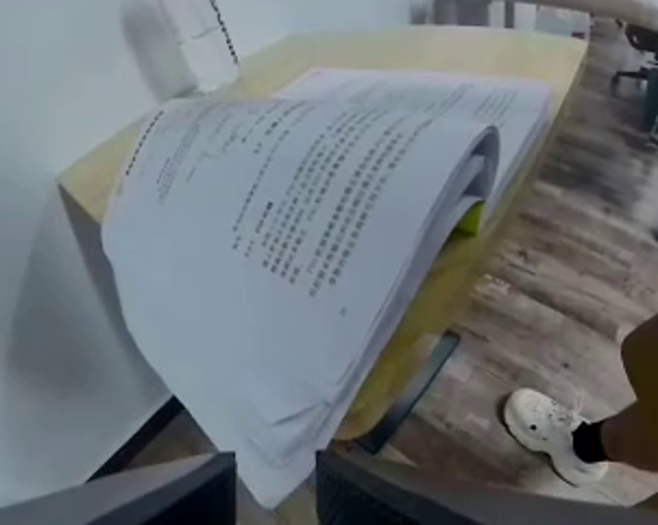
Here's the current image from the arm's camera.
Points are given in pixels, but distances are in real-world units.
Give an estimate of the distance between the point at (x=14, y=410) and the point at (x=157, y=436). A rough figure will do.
43 centimetres
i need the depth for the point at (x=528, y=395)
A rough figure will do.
71 centimetres
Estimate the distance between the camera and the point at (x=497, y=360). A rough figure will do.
83 centimetres
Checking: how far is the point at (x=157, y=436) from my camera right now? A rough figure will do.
80 centimetres
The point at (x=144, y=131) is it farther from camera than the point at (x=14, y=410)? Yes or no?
No
